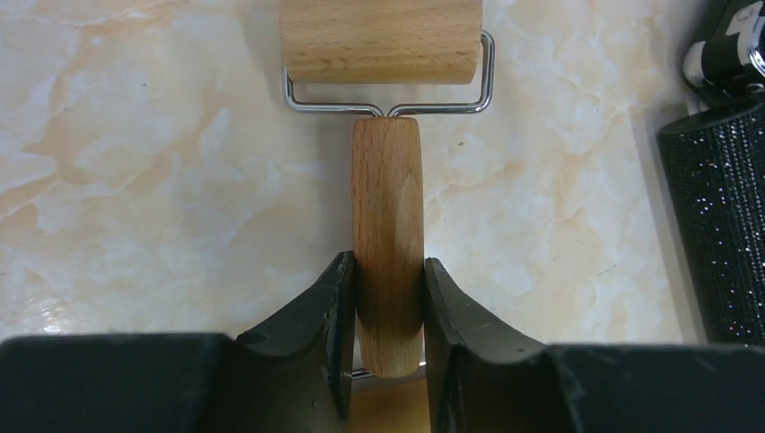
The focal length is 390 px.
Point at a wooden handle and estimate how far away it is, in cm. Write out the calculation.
Position in the image: (389, 244)
Opposite edges: (386, 118), (391, 377)
Span in the image = sqrt((391 - 386)^2 + (377 - 118)^2) = 259 px
Real span: about 8.6 cm
Depth = focal length * real span / span in the image = 390 * 8.6 / 259 = 12.9 cm
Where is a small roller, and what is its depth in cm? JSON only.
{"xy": [354, 41], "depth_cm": 12.0}
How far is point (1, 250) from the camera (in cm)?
12.1
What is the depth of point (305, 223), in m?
0.15
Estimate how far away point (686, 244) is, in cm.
20.7
